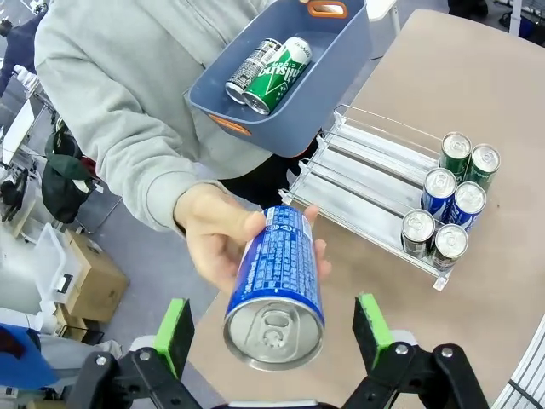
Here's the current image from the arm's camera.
<question>I'm wondering how far the blue bin at pixel [341, 81] is from the blue-and-white can at pixel [277, 282]. Answer in cm. Tell me briefly.</question>
<answer>About 34.2 cm apart.</answer>
<question>What's the depth to the green can at pixel [281, 76]? Answer in cm. Tell me briefly.</question>
<answer>It's about 42.9 cm away.</answer>
<question>Could you estimate how far the dark can at pixel [249, 69] is from the camera? Answer in cm. Tell me briefly.</question>
<answer>Depth: 44.3 cm.</answer>
<question>Ranking the blue bin at pixel [341, 81] and the blue-and-white can at pixel [277, 282] by distance from the camera, which comes out farther? Tell me briefly.</question>
<answer>It's the blue bin.</answer>
<question>What's the depth to the spot at pixel [268, 266]? Answer in cm. Tell me briefly.</question>
<answer>Maybe 17.4 cm.</answer>
